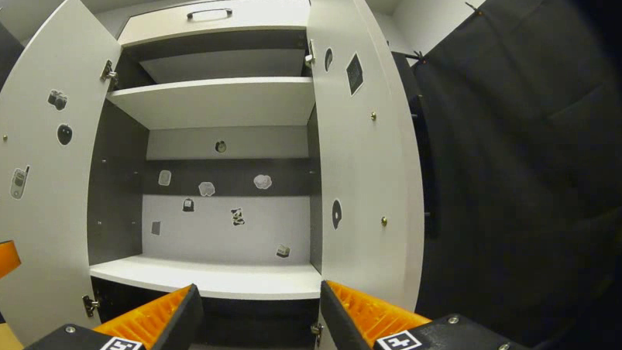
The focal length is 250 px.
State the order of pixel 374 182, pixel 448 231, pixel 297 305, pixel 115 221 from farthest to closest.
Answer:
pixel 448 231
pixel 297 305
pixel 115 221
pixel 374 182

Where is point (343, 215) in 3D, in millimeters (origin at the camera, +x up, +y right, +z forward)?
(-58, 43, 310)

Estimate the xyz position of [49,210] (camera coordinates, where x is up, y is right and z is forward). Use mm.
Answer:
(-76, -432, 234)

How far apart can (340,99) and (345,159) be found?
0.092m

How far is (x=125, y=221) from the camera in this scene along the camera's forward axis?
0.518 metres

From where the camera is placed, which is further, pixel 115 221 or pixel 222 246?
pixel 222 246

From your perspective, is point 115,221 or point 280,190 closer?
point 115,221

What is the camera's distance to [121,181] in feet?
1.669

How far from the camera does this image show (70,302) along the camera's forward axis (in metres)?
0.238

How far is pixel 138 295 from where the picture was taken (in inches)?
20.39

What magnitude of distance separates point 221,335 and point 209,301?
0.597 feet

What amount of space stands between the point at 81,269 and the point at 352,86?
608mm

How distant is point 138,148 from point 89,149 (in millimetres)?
249

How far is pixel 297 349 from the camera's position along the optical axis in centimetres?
42.7

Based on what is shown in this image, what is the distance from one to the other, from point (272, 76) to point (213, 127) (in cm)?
26.8

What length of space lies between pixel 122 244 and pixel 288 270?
449 mm

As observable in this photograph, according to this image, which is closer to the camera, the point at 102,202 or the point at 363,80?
the point at 363,80

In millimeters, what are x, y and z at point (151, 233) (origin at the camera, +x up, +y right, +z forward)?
(-214, -482, 629)

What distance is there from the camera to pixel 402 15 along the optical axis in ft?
5.551

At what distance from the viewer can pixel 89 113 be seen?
1.118 feet

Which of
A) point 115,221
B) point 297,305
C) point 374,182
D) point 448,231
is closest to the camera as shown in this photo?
point 374,182

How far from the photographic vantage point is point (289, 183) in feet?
2.434

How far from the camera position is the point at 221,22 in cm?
45.9
